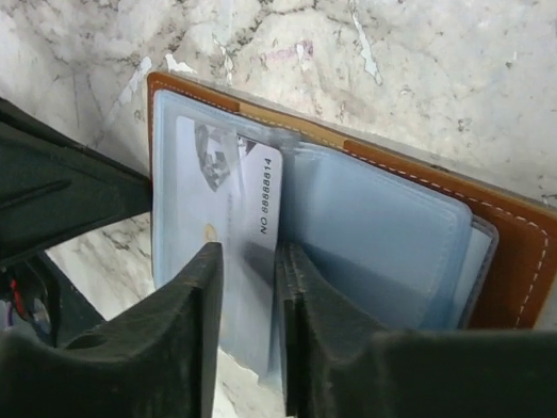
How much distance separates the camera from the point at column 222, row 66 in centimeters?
16.1
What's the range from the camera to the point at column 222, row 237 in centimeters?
16.4
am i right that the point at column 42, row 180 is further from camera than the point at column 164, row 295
Yes
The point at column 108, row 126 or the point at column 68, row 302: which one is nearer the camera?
point at column 108, row 126
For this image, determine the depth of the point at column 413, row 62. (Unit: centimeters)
11.3
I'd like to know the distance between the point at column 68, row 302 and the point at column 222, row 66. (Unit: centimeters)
25.6
